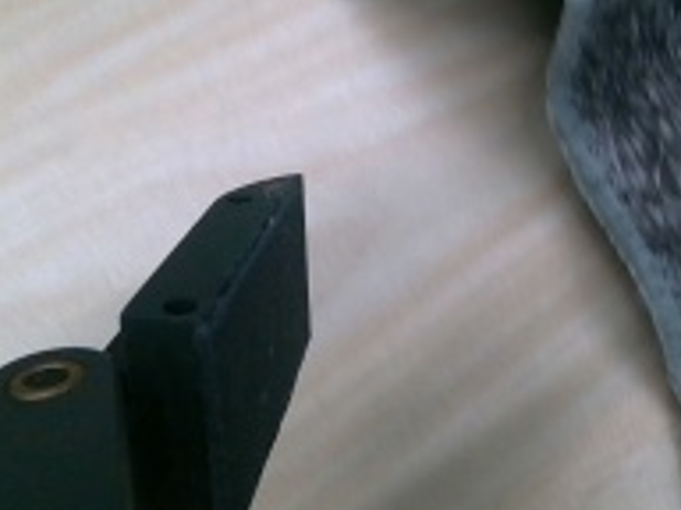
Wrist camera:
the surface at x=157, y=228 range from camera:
14.5 cm.
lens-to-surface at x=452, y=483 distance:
12.8 cm.
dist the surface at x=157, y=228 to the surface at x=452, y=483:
6.9 cm.
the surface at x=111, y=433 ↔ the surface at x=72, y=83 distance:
10.8 cm.
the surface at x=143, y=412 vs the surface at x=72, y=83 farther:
The surface at x=72, y=83.
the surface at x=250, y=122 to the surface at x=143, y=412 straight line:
8.7 cm.
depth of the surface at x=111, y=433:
6.5 cm.
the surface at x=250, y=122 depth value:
15.2 cm.
